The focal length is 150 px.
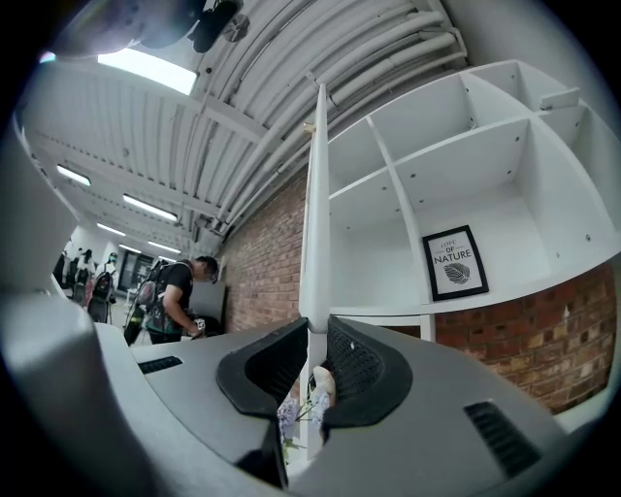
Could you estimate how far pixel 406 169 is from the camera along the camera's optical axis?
299 millimetres

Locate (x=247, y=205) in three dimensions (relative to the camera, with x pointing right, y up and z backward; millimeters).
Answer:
(-916, 553, -1845)

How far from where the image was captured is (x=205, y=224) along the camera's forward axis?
2755mm

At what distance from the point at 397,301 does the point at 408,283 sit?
64 millimetres

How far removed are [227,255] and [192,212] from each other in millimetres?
1338

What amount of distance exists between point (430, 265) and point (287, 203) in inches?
48.47

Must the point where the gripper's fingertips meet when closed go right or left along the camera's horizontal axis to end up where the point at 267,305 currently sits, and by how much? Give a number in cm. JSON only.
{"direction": "left", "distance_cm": 37.4}

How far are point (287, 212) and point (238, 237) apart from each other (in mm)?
1543

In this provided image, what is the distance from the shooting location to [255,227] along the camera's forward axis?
1.794 m

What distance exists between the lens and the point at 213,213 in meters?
2.468

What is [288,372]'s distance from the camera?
0.251 ft

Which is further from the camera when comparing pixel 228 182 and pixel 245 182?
pixel 228 182

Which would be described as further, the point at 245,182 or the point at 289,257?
the point at 245,182

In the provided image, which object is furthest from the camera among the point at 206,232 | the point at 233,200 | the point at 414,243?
the point at 206,232

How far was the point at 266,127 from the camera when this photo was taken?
127.1 centimetres

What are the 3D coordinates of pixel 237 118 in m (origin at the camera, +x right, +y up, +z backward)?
(-0.740, 1.203, -1.026)

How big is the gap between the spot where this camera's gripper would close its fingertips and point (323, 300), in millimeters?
17

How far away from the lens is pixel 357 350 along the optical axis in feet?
0.238

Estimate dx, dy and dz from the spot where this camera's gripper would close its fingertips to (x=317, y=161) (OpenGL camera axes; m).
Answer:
(0.009, 0.143, -0.036)

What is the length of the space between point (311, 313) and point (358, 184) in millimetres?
358

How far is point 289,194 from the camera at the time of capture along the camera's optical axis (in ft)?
4.480

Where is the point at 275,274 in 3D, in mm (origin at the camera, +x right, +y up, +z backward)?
(-319, -223, -1122)

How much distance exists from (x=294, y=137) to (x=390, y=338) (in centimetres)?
136.9

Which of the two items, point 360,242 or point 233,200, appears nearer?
point 360,242

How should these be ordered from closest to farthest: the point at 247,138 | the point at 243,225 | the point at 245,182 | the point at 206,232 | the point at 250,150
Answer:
the point at 247,138 < the point at 250,150 < the point at 245,182 < the point at 243,225 < the point at 206,232

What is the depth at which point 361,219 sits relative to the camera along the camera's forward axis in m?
0.517

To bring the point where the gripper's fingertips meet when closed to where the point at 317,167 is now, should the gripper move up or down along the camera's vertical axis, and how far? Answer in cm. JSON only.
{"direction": "up", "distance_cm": 13.4}
